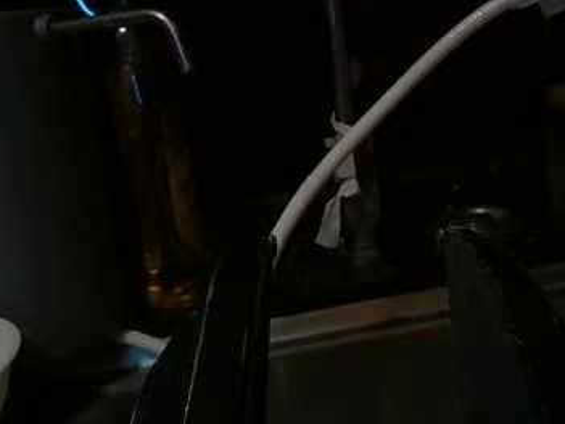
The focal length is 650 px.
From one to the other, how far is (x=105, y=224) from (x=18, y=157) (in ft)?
0.273

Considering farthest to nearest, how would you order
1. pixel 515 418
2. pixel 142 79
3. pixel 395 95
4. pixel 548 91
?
pixel 548 91
pixel 142 79
pixel 395 95
pixel 515 418

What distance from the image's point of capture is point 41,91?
1.377 ft

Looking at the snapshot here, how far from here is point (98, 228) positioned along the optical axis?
0.471 meters

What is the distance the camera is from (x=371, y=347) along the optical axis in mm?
491

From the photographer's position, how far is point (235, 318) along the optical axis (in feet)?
0.266

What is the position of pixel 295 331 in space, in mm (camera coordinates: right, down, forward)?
(10, 89, 504)

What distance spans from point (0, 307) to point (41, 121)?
13.0cm

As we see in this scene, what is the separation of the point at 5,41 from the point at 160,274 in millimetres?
214

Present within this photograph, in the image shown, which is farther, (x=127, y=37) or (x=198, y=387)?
(x=127, y=37)

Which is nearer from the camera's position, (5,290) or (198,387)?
(198,387)

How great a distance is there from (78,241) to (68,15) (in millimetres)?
152

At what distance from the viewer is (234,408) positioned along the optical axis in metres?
0.070

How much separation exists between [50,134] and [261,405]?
1.284 ft

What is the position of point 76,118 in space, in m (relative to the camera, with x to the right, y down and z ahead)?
(-0.139, -0.064, 0.443)

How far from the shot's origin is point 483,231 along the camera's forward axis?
562 mm

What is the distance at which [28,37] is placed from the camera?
0.408m

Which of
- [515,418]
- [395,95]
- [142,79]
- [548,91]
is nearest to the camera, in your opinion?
[515,418]

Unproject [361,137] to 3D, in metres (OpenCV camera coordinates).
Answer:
(0.051, -0.048, 0.417)

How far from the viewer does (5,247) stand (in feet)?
1.440

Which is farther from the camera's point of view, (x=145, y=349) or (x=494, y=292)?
(x=145, y=349)

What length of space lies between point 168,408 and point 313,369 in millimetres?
432

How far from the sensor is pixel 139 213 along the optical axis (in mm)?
508
